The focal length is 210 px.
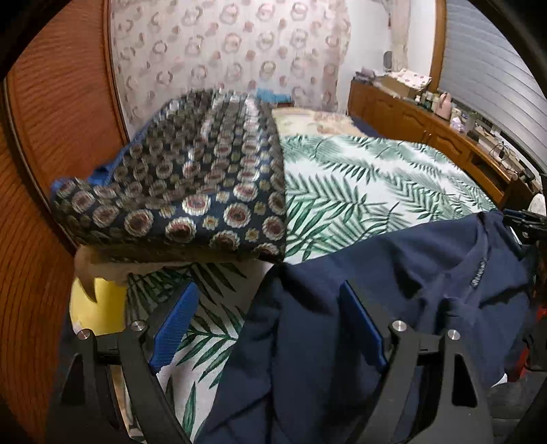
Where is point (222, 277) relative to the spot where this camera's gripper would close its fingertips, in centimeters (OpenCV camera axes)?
(-3.7, 0.3, 3.1)

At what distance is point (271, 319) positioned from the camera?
0.126 m

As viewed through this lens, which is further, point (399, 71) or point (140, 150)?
point (399, 71)

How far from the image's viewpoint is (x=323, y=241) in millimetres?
193

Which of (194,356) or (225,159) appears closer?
(194,356)

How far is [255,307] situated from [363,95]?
2.255 meters

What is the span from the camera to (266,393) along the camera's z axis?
3.83 inches

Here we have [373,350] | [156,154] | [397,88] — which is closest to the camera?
[373,350]

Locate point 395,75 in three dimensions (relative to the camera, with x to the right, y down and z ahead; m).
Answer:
(1.162, -1.421, 1.275)

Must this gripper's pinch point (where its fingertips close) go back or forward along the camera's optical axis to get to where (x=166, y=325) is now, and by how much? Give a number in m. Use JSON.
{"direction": "back", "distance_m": 0.059}

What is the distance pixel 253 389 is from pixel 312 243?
133 millimetres

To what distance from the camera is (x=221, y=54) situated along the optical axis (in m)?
1.340

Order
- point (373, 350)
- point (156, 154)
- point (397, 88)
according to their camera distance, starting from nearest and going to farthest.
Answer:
point (373, 350) < point (156, 154) < point (397, 88)

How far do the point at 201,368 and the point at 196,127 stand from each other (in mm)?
223

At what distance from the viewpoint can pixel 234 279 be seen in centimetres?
16.2

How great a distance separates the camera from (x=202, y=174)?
0.504 feet

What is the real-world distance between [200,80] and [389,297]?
2056mm

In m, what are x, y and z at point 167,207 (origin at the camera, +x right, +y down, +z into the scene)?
(-0.060, -0.014, 0.115)

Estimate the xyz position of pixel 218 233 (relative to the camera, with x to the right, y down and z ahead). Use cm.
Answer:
(-2.9, 0.2, 12.0)

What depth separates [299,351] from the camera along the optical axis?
0.363 feet

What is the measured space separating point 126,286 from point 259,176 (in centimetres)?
14.6

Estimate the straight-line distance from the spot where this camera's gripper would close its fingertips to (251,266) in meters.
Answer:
0.043

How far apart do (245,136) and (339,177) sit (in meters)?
0.154

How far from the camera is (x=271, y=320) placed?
0.126 meters

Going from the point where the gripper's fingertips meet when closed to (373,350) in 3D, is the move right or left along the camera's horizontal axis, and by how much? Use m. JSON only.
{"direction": "right", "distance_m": 0.041}

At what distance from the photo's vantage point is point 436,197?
0.265m

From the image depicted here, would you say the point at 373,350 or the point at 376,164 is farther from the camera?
the point at 376,164
